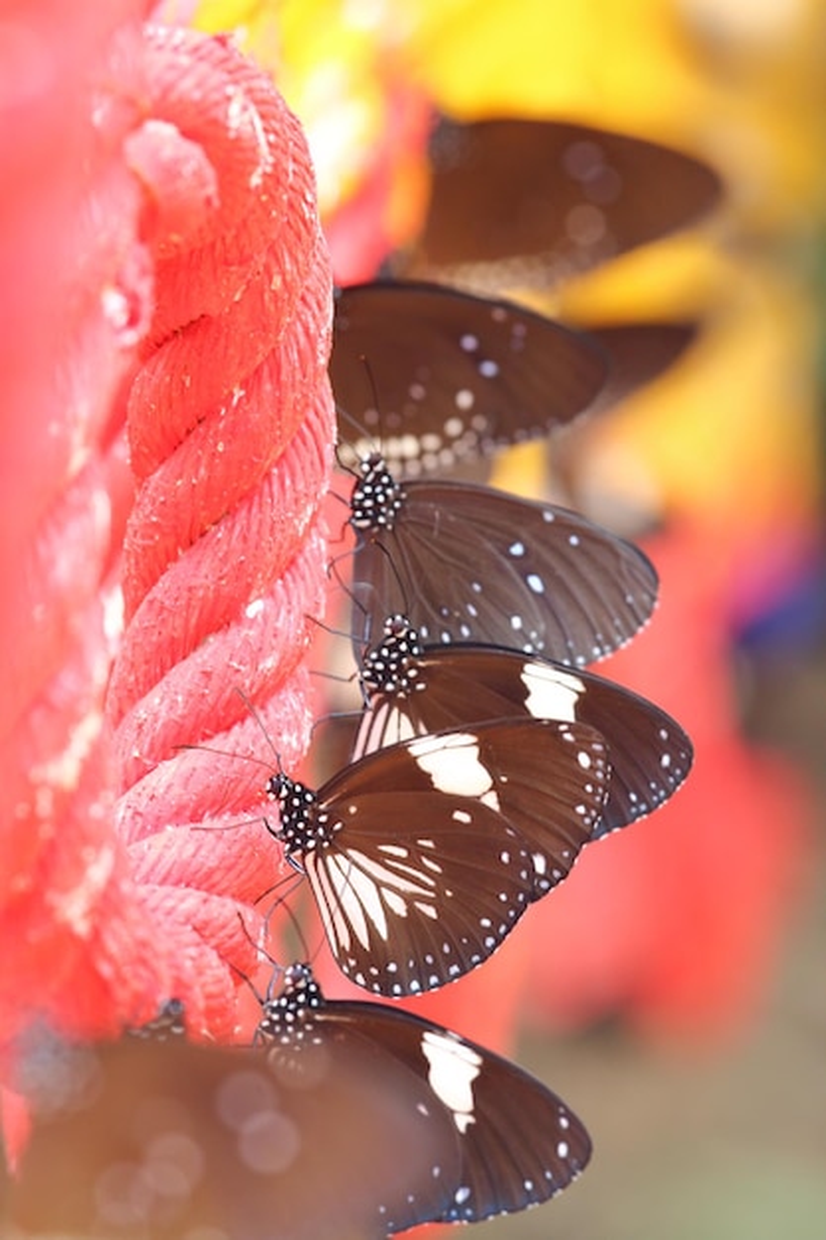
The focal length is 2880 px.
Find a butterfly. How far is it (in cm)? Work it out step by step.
Location: (442, 842)
Endpoints: (319, 910), (605, 751)
Size in pixels = sqrt((605 - 319)^2 + (910 - 751)^2) = 327 px
Physical size ≈ 4.4 cm
Distance from the camera = focal length * physical size / size in pixels = 2880 * 4.4 / 327 = 38.8 cm
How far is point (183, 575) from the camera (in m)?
0.361
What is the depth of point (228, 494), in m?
0.356
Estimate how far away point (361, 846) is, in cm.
39.7
